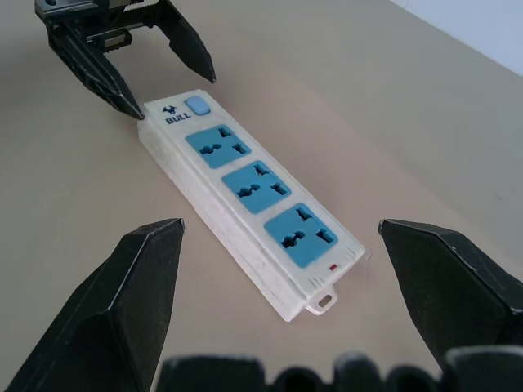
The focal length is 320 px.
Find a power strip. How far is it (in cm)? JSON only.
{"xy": [291, 247], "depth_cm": 19.2}
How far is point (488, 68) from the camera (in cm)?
48.6
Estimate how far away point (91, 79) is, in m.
0.216
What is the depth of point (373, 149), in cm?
31.4
